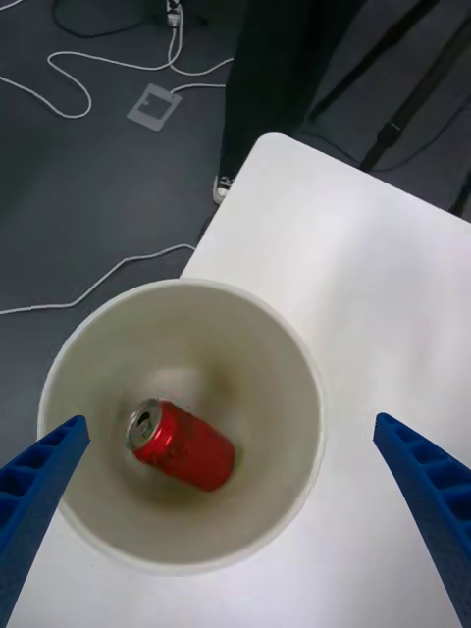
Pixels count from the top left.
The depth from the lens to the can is 353 mm.
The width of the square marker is 149 mm.
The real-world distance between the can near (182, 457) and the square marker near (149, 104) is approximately 1623 mm.
